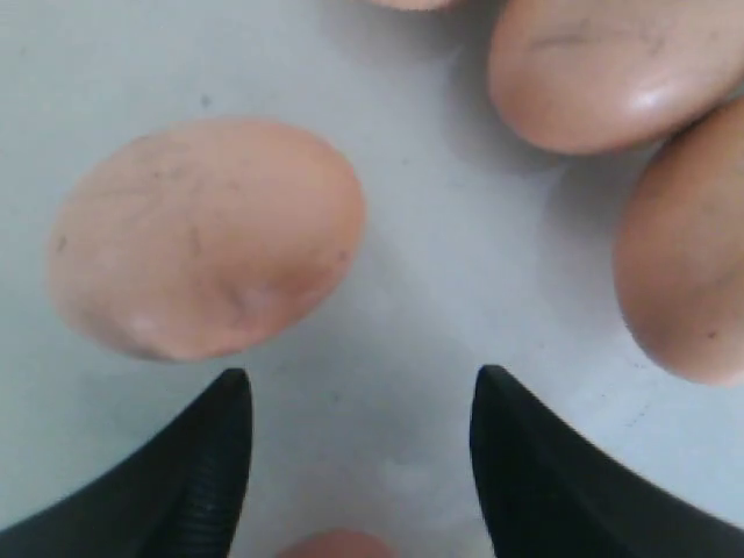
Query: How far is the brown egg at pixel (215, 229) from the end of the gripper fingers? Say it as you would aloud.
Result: Two inches
